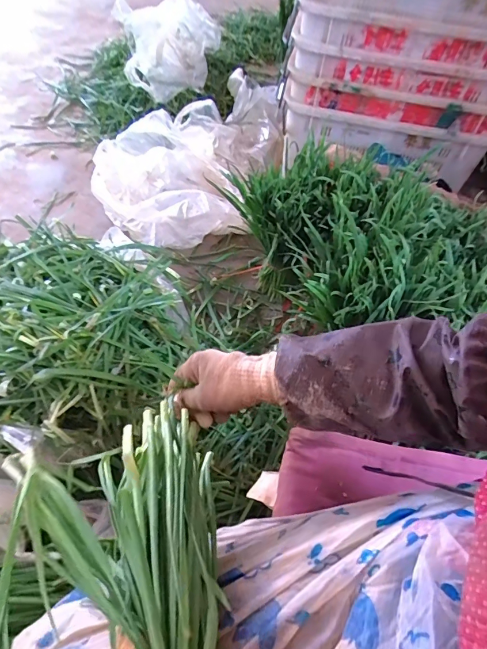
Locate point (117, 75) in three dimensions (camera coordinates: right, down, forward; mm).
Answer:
(-514, -1015, 1539)

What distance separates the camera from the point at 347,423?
363 millimetres

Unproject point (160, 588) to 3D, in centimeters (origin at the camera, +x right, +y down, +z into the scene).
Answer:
(-6.4, 20.3, 29.1)

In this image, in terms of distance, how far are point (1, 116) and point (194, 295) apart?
3.781 feet

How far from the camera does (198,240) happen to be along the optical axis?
1137mm

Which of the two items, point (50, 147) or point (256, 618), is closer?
point (256, 618)

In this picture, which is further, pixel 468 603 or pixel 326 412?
pixel 326 412

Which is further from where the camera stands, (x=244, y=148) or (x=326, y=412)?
(x=244, y=148)

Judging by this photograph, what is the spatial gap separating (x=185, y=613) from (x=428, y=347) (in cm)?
29.5

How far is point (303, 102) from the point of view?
1059 millimetres

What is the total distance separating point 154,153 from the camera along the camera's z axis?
123.4 cm

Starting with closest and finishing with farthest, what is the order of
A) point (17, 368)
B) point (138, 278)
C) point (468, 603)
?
point (468, 603) → point (17, 368) → point (138, 278)

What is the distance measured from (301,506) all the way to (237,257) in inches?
33.37

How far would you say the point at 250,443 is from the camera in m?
0.777

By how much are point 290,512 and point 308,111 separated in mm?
997

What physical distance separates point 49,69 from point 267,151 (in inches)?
44.44

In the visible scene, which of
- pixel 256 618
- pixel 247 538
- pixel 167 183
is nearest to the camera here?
pixel 256 618

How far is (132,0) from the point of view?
2092mm

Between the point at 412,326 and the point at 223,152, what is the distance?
111.8 cm

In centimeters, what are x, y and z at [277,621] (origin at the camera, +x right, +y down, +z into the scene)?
(2.6, 22.8, 29.0)

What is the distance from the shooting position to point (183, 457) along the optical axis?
366mm

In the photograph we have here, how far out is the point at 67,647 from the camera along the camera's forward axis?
1.066ft

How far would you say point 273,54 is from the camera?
1803 millimetres
